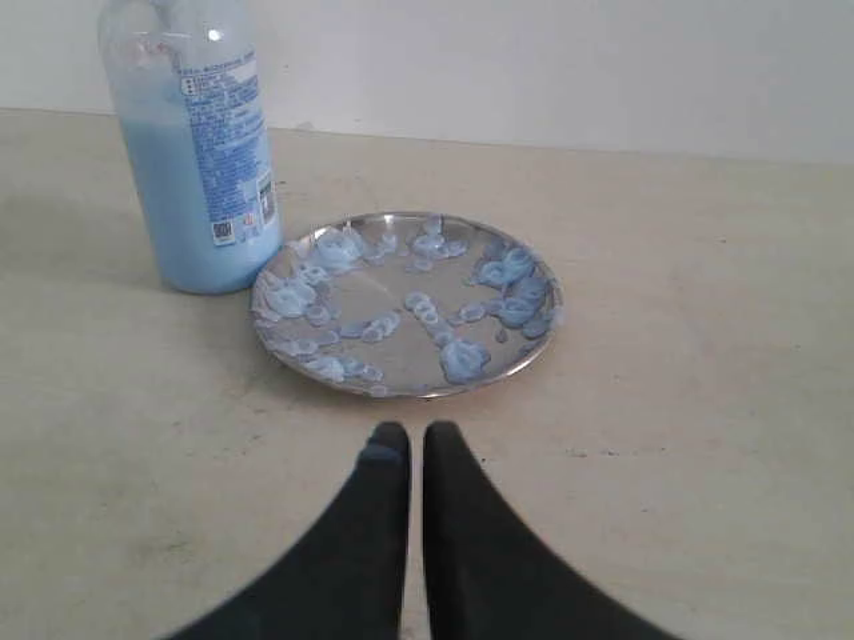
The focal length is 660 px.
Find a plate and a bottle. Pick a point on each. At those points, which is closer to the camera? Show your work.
Plate: at (407, 304), depth ~ 44.4 cm
Bottle: at (198, 148), depth ~ 39.1 cm
Comparison: 39.1 < 44.4
Answer: bottle
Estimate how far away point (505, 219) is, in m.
0.55
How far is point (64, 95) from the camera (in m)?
0.72
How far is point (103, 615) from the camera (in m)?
0.27
